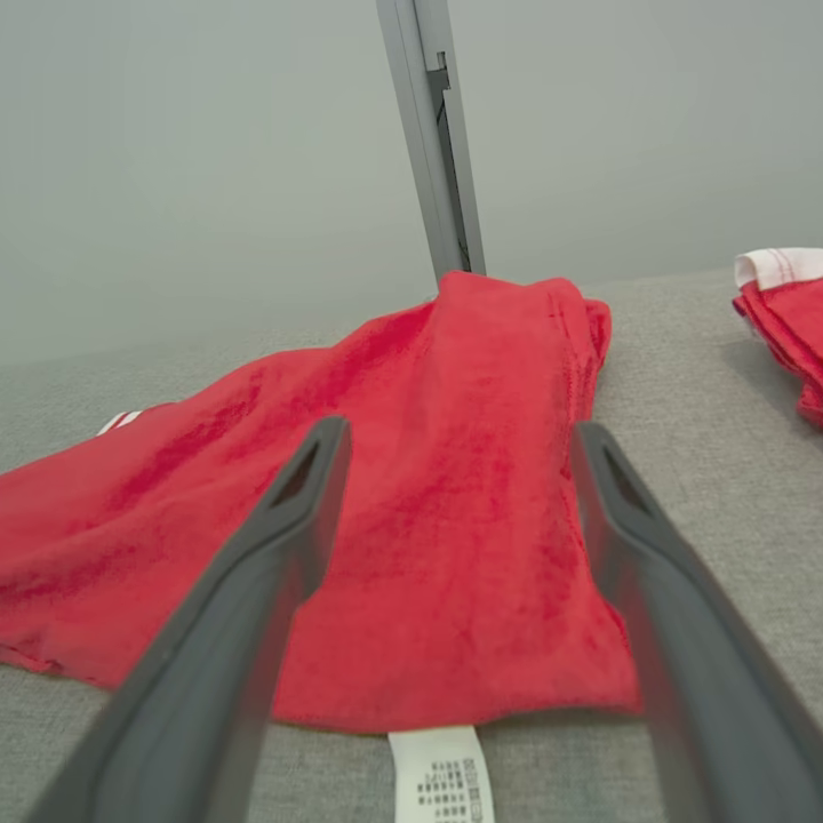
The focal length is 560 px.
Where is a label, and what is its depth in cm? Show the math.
Position in the image: (455, 773)
Opposite edges: (396, 781), (487, 773)
Apparent size = sqrt((487 - 396)^2 + (781 - 773)^2) = 91 px
Real size: about 2.4 cm
Depth = focal length * real size / apparent size = 560 * 2.4 / 91 = 14.8 cm
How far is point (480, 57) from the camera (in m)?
0.557
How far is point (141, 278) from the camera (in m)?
0.729
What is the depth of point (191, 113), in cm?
61.2
